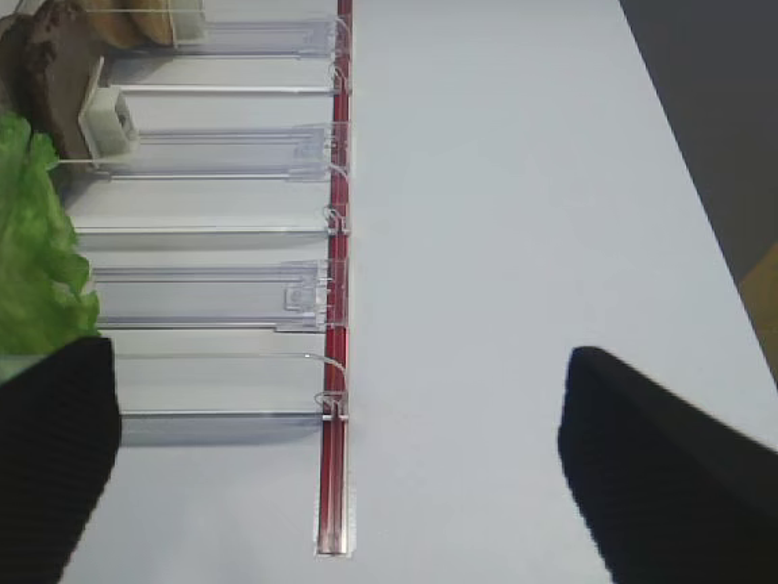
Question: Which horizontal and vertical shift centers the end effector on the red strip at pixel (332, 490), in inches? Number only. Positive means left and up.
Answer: [0, -5]

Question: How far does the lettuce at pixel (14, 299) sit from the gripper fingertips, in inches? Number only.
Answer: 8

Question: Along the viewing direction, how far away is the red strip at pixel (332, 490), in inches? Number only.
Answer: 11

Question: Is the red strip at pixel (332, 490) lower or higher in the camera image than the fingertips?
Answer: lower

